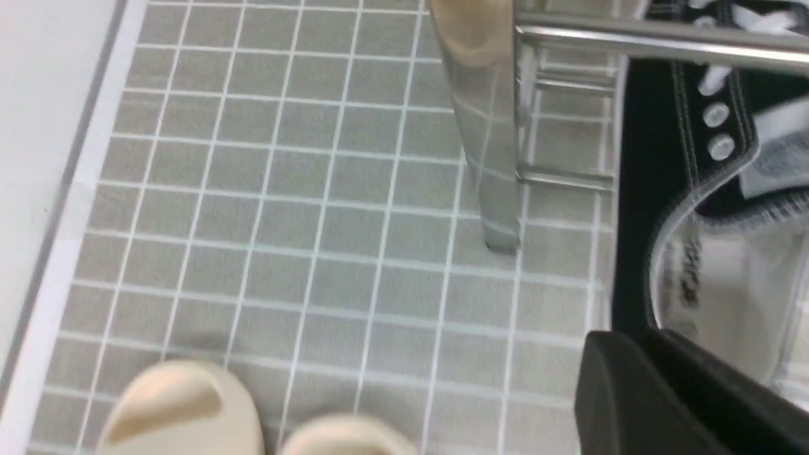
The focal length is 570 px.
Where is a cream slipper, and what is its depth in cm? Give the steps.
Location: (184, 412)
Edge pixels: (114, 408), (255, 408)
Apparent size = 255 - 114 = 141 px
True size ≈ 9.8 cm
Distance = focal length × true size / apparent size = 570 × 9.8 / 141 = 39.6 cm
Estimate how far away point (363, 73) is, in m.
0.438
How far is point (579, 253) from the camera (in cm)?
38.1
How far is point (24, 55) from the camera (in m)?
0.424
